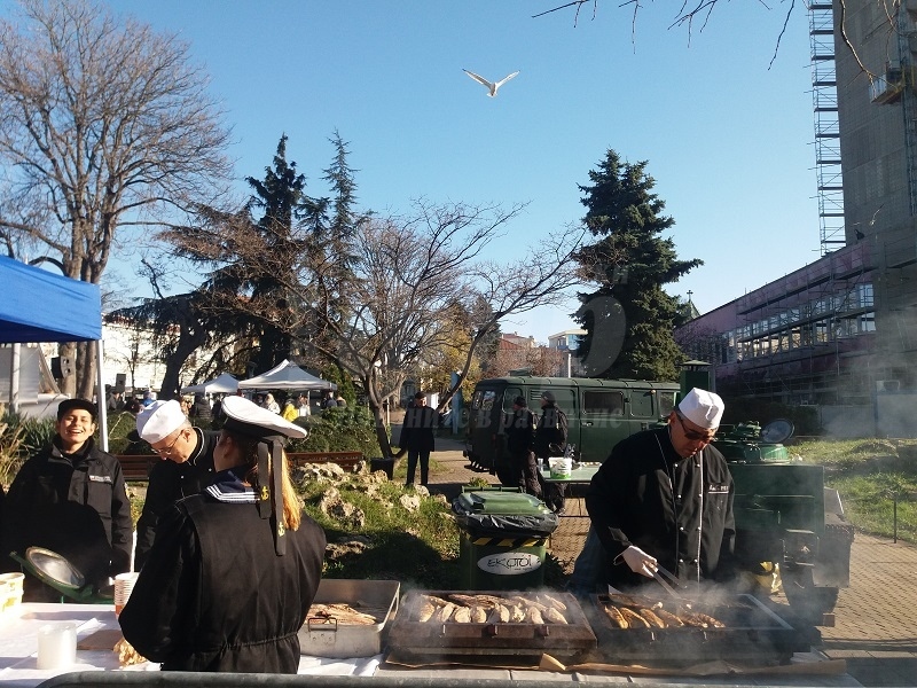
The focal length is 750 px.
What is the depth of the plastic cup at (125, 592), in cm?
301.0
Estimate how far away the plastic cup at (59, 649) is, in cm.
267.4
